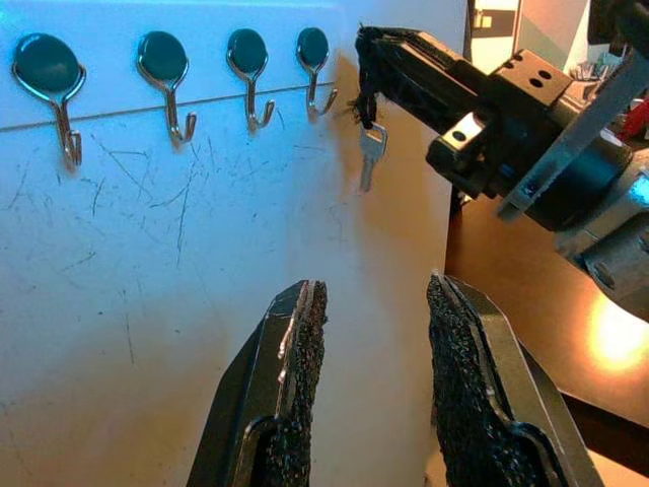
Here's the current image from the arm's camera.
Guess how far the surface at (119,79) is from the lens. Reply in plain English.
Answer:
The camera is 15.9 cm from the surface at (119,79).
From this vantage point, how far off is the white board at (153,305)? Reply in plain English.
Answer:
Depth: 20.0 cm.
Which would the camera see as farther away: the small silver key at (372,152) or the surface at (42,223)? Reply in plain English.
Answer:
The small silver key at (372,152) lies farther out.
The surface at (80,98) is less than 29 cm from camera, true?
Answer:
Yes.
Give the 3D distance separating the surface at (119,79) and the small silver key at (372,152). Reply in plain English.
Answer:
~16.0 cm
